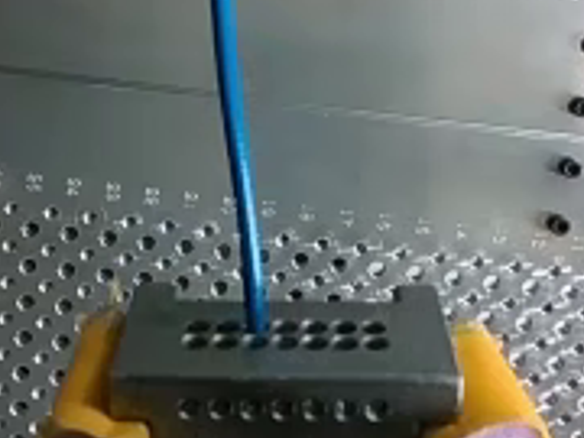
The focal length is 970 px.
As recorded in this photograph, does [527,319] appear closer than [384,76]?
No

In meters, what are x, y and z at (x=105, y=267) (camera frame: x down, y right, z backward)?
(0.025, -0.097, -0.504)

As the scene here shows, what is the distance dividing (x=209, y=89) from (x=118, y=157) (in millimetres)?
58

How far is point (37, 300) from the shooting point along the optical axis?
20.00 inches

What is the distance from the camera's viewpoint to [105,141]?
487mm

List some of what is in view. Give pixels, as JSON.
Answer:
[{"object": "grey connector", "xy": [287, 355]}]

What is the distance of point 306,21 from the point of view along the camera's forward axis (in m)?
0.472

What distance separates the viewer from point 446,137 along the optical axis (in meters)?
0.487

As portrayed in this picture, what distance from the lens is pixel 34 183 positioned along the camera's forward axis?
49.2cm

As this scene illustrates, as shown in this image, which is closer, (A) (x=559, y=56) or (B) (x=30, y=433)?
(A) (x=559, y=56)

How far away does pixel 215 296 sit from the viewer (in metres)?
0.507

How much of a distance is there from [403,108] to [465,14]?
0.054 meters

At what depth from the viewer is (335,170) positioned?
1.612 feet

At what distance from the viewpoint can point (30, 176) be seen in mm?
491

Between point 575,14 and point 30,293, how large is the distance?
30.7 centimetres

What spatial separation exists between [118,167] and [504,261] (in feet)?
0.666

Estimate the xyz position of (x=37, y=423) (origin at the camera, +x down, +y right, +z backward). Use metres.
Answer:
(0.110, -0.137, -0.525)
